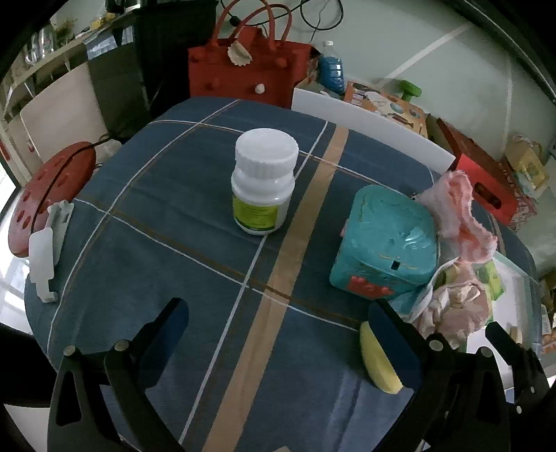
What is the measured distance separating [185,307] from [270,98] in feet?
1.64

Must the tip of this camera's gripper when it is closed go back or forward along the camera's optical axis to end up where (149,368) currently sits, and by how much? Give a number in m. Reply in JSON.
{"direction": "back", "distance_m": 0.071}

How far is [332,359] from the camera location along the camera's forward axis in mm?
170

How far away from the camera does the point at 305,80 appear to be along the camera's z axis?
45.1 cm

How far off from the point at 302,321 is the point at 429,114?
79.1 cm

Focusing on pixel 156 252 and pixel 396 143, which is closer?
pixel 156 252

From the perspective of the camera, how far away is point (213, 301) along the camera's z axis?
0.19m

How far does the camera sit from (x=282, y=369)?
0.16m

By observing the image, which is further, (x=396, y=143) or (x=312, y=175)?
(x=396, y=143)

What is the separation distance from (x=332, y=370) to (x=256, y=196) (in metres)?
0.17

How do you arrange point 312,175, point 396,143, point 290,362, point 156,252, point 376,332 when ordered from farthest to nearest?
point 396,143 > point 312,175 > point 156,252 > point 290,362 > point 376,332

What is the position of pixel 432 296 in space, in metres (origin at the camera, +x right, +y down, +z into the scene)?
(0.112, 0.041, 0.120)

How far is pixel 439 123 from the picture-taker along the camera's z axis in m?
0.49

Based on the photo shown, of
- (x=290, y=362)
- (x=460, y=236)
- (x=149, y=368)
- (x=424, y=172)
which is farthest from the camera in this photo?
(x=424, y=172)

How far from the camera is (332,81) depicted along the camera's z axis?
0.53m

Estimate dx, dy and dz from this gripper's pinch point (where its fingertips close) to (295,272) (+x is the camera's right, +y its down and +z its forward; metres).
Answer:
(0.019, -0.001, 0.082)

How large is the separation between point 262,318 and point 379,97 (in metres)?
0.60

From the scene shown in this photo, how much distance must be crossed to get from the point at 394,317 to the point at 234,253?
16.6 cm

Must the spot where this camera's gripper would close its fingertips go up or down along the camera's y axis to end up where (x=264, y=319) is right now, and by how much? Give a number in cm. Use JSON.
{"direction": "down", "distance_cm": 3.9}

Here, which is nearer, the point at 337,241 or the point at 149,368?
the point at 149,368

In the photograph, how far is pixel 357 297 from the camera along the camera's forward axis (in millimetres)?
204

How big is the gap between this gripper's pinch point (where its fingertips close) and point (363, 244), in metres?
0.07

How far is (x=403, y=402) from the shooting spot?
14.4 centimetres

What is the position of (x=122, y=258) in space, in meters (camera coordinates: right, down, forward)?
(-0.174, 0.022, 0.194)

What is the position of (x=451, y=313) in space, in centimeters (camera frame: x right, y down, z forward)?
(13.0, 5.5, 11.2)

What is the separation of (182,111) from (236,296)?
39.8 centimetres

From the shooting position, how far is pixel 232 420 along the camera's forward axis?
133mm
